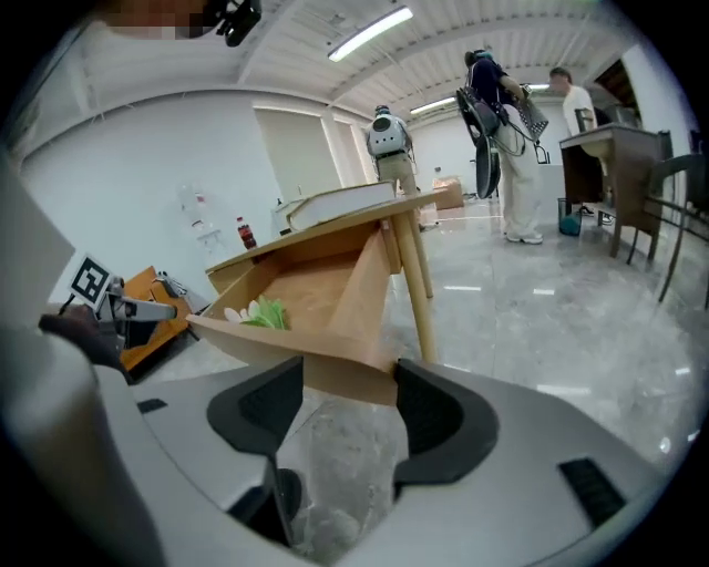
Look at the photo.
1. Checking: how far is the surface at 453,182 from my camera right now (inches)? Answer in a sentence.
In this image, the depth of the surface at 453,182 is roughly 108.3 inches.
2. Which of these is closer to the viewer: the surface at 487,266 or the surface at 288,232? Answer in a sentence.
Between the surface at 487,266 and the surface at 288,232, the lens is nearest to the surface at 288,232.
3. Guess how far the surface at 309,229 is from the lens. Measure in inches. Answer in a sentence.
Seen from the camera, the surface at 309,229 lies at a depth of 10.9 inches.
4. Need the camera-distance difference: the surface at 435,235 minus the surface at 316,282. Measure in inches. Answer in a sentence.
Relative to the surface at 316,282, the surface at 435,235 is further back by 48.3 inches.
5. depth from camera for the surface at 274,137
Measure in inches. Answer in a sentence.
Along the camera's viewing axis, the surface at 274,137 is 77.9 inches out.
6. What's the 3D distance the surface at 487,266 to the surface at 453,182 (inches)? Answer in a sentence.
The direct distance between the surface at 487,266 and the surface at 453,182 works out to 117.6 inches.
